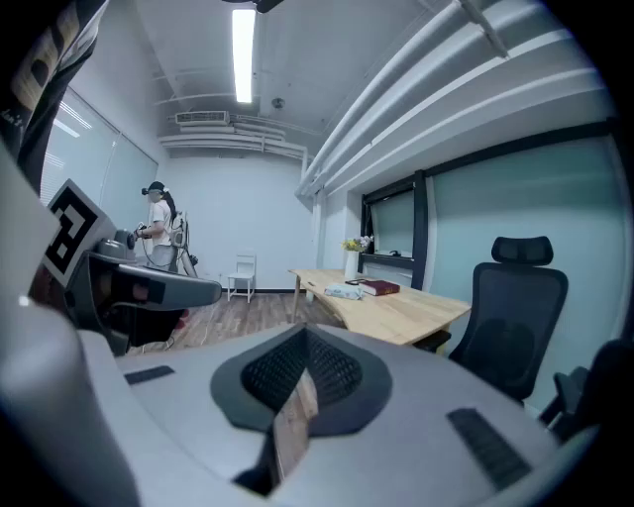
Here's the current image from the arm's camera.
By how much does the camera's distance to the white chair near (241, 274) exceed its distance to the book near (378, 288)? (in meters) 1.66m
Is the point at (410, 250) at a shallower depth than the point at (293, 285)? yes
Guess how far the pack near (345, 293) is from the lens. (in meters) 0.72m
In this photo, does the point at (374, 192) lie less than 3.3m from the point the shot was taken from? yes
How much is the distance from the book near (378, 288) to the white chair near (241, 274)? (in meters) 2.30m
